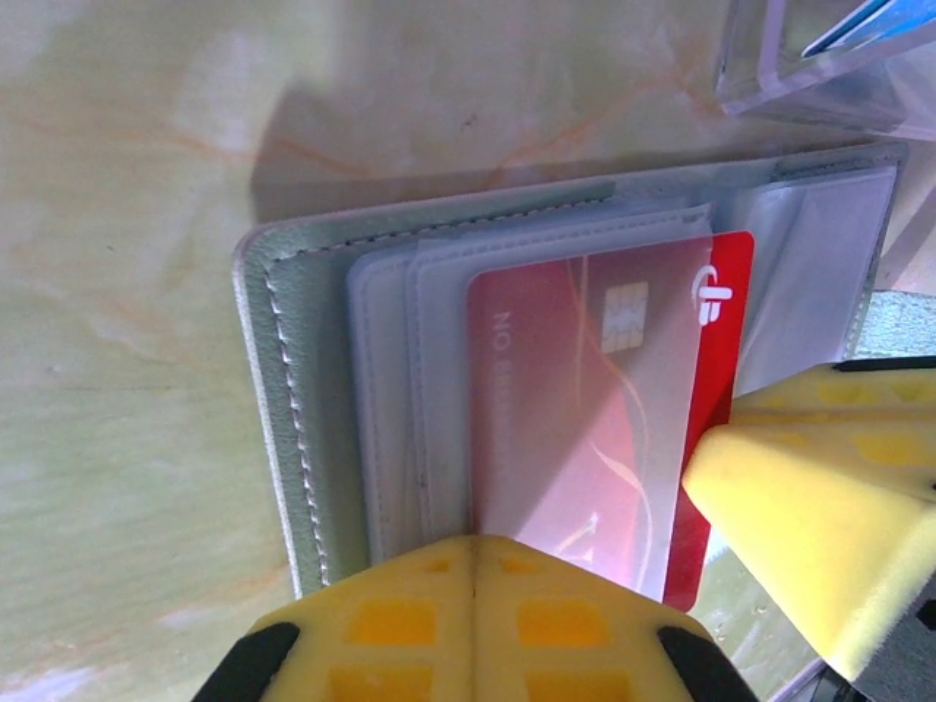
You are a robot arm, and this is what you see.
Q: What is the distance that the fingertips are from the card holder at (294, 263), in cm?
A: 5.4 cm.
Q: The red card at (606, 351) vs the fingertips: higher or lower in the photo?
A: Higher.
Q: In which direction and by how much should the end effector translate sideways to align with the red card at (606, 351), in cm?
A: 2.0 cm right.
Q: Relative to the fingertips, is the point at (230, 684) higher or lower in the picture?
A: Lower.
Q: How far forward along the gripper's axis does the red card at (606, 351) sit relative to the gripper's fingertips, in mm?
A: 10 mm.
